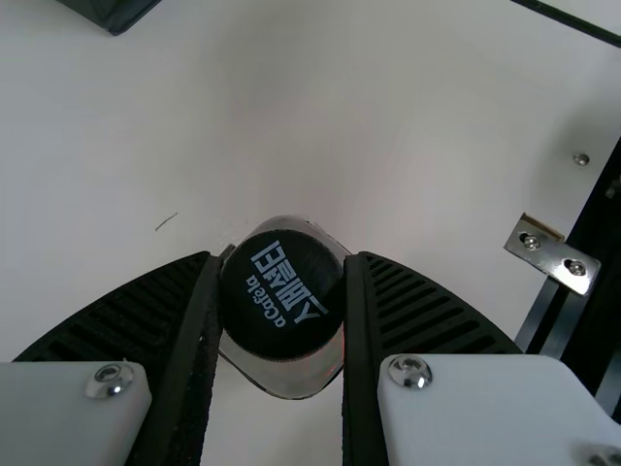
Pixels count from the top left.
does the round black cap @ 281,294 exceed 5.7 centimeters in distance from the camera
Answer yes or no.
yes
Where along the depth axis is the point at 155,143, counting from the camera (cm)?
Depth: 34.4 centimeters.
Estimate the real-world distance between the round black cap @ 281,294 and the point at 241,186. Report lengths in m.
Roughly 0.227 meters in a straight line.
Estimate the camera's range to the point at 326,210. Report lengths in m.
Estimated at 0.321 meters.
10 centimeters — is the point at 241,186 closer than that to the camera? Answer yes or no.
no
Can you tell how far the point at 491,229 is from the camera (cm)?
Its depth is about 31.5 centimeters.
